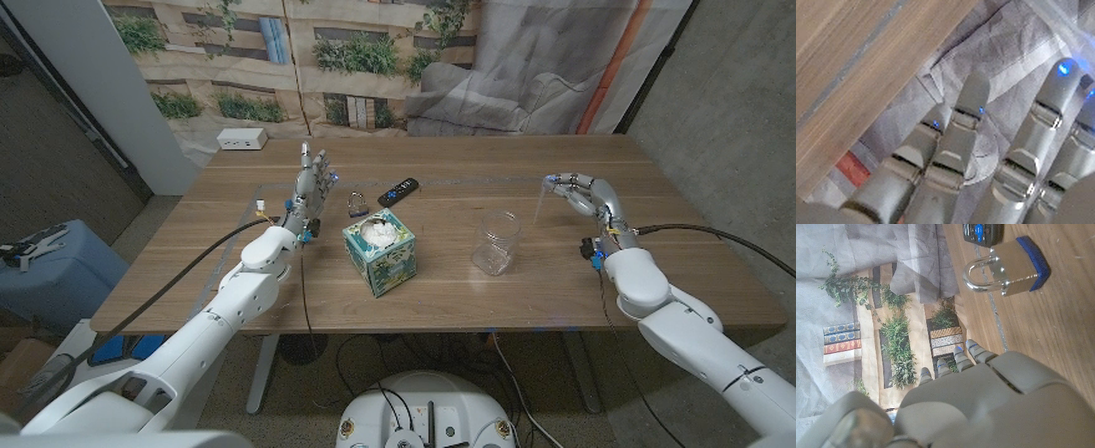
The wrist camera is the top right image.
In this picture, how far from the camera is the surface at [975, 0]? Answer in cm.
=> It's 60 centimetres away.
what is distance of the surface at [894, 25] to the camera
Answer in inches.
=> Depth: 16 inches.
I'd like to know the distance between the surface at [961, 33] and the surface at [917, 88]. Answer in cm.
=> roughly 12 centimetres
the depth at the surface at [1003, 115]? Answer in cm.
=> 61 centimetres from the camera.
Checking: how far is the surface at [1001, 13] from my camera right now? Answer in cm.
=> Depth: 61 centimetres.
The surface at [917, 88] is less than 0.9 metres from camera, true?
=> yes
